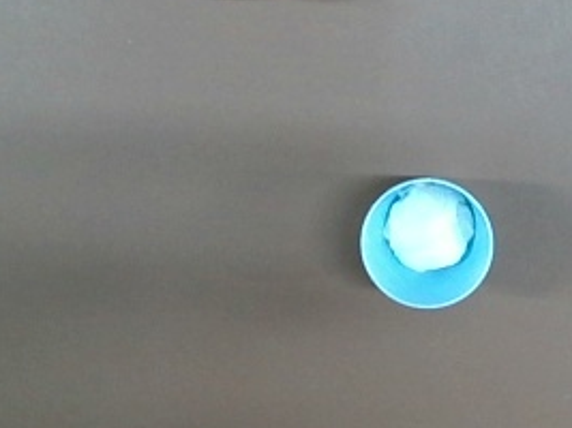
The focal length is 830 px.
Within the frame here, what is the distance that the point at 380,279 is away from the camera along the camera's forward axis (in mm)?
502

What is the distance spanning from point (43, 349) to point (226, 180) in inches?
7.33

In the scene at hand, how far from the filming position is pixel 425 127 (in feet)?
1.760

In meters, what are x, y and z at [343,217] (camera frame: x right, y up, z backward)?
(0.040, -0.002, -0.560)

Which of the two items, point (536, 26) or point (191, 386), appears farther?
point (191, 386)

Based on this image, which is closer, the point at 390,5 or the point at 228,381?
the point at 390,5

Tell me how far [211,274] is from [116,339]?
8.6 centimetres

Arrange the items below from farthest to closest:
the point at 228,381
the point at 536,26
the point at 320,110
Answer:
1. the point at 228,381
2. the point at 320,110
3. the point at 536,26

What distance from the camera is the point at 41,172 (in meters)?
0.600

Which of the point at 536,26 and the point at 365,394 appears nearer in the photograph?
the point at 536,26

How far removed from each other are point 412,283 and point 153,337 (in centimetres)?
20.0

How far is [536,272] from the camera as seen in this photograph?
0.538 meters

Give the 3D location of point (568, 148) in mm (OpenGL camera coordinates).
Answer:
(183, 42, -518)

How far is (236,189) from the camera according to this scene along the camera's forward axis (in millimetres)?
572

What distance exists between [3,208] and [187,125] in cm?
14.7

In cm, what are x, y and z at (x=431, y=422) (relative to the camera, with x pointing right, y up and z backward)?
(10.2, -14.6, -57.2)

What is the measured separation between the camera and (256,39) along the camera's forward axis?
550 mm

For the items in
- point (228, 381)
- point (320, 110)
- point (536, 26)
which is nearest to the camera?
point (536, 26)

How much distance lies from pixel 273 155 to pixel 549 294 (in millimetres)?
207

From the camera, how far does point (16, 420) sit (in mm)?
641

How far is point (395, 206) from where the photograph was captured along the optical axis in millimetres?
532

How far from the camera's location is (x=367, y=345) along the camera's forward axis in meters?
0.572

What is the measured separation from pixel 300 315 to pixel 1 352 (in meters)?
0.223
